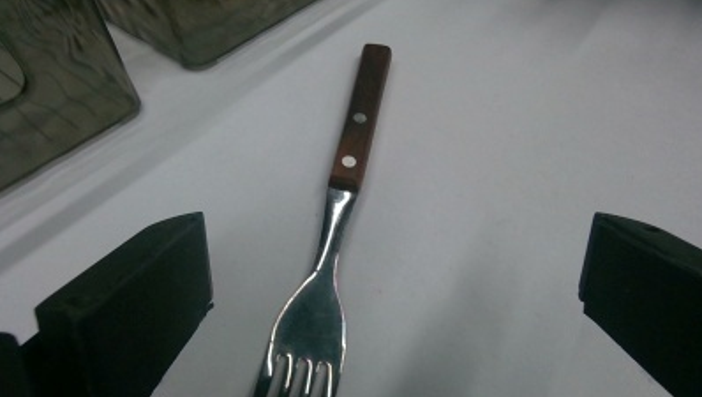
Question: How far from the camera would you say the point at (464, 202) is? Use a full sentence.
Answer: Measured from the camera, the point at (464, 202) is 16.2 centimetres away.

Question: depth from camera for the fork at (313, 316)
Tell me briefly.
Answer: The fork at (313, 316) sits 12.8 centimetres from the camera.

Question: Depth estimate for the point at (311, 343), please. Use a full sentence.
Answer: Relative to the camera, the point at (311, 343) sits at a depth of 12.3 centimetres.

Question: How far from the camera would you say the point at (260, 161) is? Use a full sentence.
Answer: From the viewpoint of this photo, the point at (260, 161) is 16.9 centimetres away.

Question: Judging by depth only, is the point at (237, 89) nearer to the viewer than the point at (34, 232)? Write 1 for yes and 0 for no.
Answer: 0

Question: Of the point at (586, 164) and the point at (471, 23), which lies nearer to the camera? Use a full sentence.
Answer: Comparing the point at (586, 164) and the point at (471, 23), the smaller distance from the camera belongs to the point at (586, 164).

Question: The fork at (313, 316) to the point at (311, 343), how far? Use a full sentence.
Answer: The vector from the fork at (313, 316) to the point at (311, 343) has a length of 0.9 centimetres.

